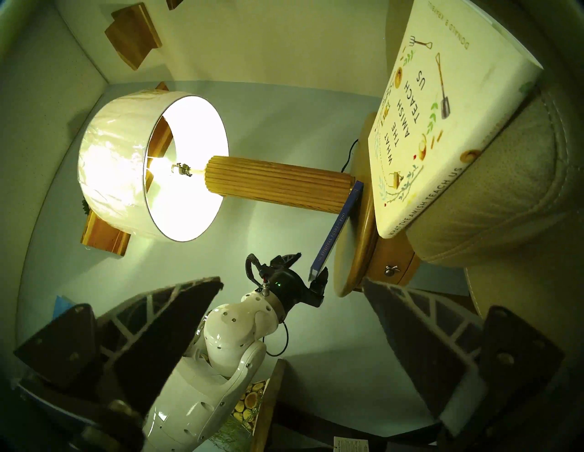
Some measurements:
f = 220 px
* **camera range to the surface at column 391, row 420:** 69.1 cm
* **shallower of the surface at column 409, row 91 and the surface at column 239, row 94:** the surface at column 409, row 91
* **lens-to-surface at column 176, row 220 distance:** 81.6 cm
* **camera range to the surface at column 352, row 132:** 112.6 cm
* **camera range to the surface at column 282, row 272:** 43.0 cm
